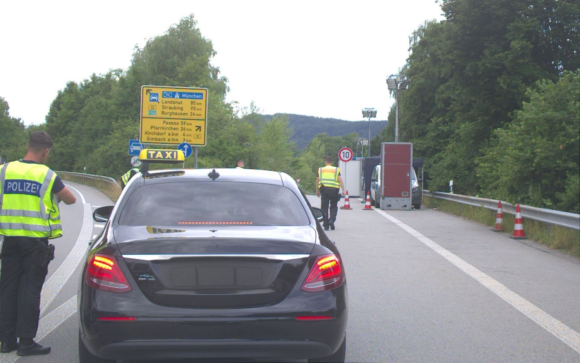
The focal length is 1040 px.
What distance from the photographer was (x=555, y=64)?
142ft

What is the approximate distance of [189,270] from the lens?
6.34 meters

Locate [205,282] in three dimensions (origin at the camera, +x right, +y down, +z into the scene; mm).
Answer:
(-505, 635, 6342)

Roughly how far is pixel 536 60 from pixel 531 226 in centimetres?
1766

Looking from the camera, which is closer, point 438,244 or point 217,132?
point 438,244

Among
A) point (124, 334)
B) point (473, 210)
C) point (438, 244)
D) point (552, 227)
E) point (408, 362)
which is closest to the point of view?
point (124, 334)

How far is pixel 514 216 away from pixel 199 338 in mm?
20864

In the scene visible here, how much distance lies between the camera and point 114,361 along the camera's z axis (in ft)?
20.8

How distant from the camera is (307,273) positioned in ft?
21.0

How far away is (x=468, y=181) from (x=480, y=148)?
9.02 feet

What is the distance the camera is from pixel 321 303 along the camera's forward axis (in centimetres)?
637

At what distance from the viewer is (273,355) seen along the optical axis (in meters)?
6.22

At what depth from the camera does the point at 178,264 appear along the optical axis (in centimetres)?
630

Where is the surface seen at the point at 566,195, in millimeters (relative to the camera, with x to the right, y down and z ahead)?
(6209, 394, 23098)

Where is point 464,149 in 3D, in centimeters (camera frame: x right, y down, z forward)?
(942, -151, 5518)

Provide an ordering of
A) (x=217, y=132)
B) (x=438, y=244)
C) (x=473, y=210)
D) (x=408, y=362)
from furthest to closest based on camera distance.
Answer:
(x=217, y=132) > (x=473, y=210) > (x=438, y=244) > (x=408, y=362)

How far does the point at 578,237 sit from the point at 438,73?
41034 mm

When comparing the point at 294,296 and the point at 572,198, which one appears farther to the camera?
the point at 572,198

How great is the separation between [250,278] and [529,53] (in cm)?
3513

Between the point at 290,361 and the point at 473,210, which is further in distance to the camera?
the point at 473,210

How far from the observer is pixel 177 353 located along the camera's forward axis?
6249mm

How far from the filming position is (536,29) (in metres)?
40.0

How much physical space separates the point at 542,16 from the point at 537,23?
0.52 meters
